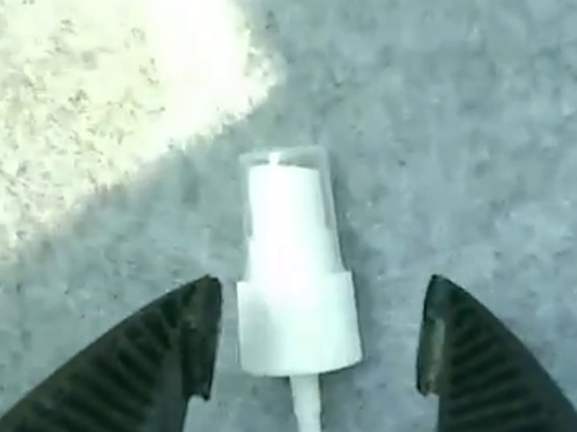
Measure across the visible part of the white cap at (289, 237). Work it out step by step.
Physical span ~ 4.3 cm
Endpoints: (281, 150), (303, 373)
Span in pixels = sqrt((303 - 281)**2 + (373 - 150)**2) = 224 px
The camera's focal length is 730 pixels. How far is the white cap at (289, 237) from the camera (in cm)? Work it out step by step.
Depth = focal length * physical span / span in pixels = 730 * 4.3 / 224 = 14.0 cm
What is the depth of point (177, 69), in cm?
15.1
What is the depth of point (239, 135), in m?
0.149
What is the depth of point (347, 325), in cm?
13.9
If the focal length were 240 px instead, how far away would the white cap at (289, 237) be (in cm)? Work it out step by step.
Depth = focal length * physical span / span in pixels = 240 * 4.3 / 224 = 4.6 cm
